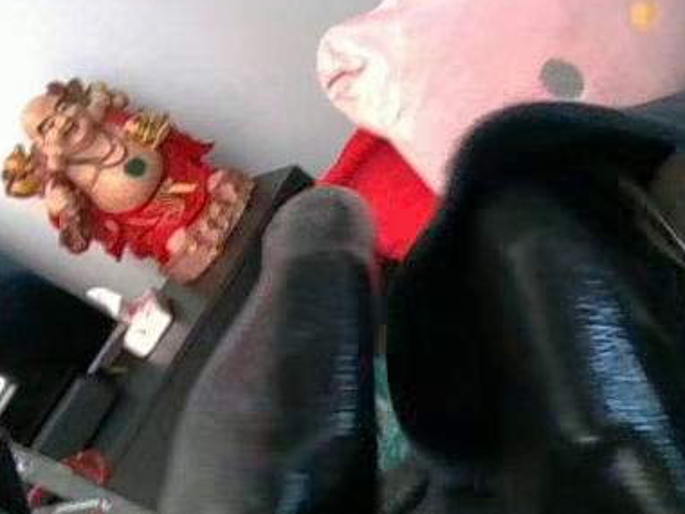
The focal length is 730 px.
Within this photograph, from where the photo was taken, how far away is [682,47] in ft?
1.74

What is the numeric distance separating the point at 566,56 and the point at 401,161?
0.576 ft

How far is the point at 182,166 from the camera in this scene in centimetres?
153.5

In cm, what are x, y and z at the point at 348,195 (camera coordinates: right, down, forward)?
(0.1, -0.7, 8.5)

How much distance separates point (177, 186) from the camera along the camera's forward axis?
4.965 feet

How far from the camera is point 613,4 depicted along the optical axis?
0.54 m

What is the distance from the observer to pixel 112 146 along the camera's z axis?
146.7 centimetres

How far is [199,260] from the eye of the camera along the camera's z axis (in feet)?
4.92

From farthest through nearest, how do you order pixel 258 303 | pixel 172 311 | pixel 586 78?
pixel 172 311, pixel 586 78, pixel 258 303

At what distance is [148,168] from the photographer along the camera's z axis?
4.853 ft

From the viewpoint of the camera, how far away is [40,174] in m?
1.46

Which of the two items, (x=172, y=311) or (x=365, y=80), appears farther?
(x=172, y=311)

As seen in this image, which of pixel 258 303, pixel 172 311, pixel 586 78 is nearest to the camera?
pixel 258 303

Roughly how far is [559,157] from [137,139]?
4.878 ft

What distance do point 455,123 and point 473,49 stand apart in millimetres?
59

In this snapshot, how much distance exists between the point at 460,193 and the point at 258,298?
23 mm

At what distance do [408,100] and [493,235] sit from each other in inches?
21.82

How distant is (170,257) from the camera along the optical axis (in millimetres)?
1496

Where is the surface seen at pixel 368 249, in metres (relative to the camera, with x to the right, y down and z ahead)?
(0.003, -0.001, 0.076)

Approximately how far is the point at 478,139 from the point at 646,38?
53.0 cm

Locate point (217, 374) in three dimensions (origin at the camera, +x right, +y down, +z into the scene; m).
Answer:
(-0.012, 0.011, 0.071)
